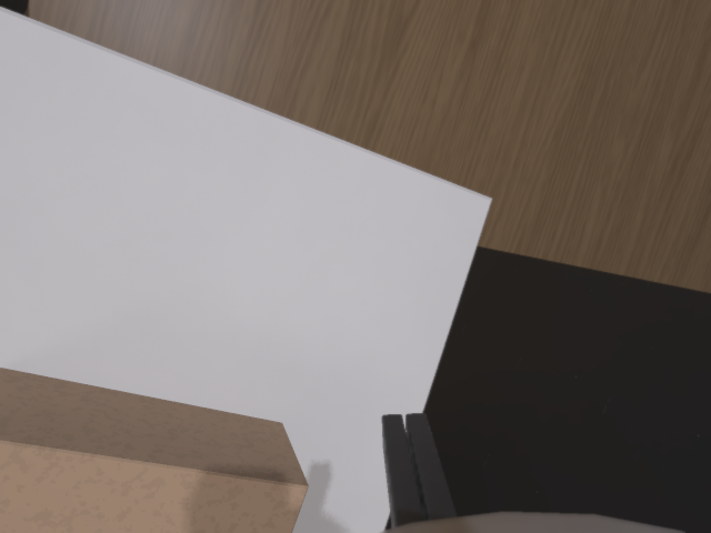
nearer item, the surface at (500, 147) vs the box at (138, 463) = box at (138, 463)
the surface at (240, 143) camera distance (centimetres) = 23.7
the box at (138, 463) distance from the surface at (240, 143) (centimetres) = 14.6
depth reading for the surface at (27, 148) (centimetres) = 20.9
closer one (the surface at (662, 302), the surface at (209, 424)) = surface at (209, 424)
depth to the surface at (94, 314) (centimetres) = 22.7
